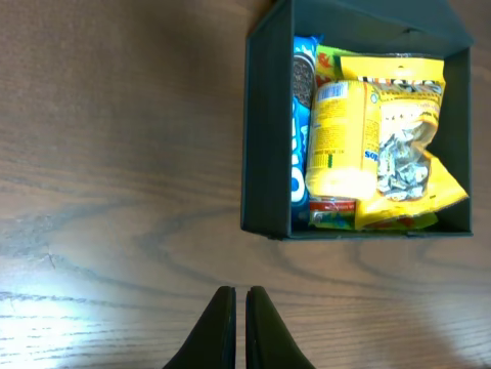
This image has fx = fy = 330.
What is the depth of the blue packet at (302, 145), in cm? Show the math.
True size ≈ 16.1 cm
Opposite edges: (299, 224), (307, 37)
Size in the image = √((307 - 299)² + (224 - 37)²) = 187 px
Depth = focal length × true size / size in the image = 330 × 16.1 / 187 = 28.4 cm
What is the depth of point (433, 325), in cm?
38.7
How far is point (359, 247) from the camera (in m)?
0.35
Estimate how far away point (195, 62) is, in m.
0.29
